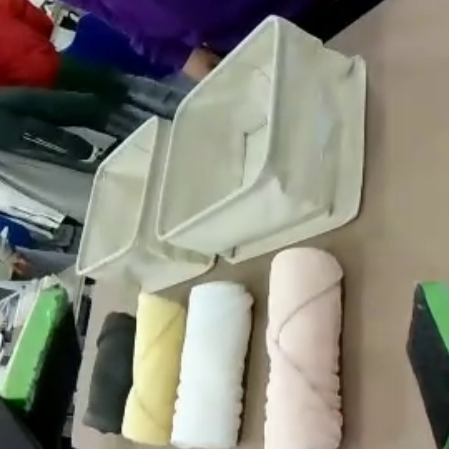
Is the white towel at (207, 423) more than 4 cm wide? yes
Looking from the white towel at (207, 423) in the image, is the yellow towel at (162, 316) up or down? up
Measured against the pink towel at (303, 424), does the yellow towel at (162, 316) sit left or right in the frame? left
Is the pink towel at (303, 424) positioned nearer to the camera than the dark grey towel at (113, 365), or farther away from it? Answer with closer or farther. closer
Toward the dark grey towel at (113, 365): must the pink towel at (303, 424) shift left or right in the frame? left
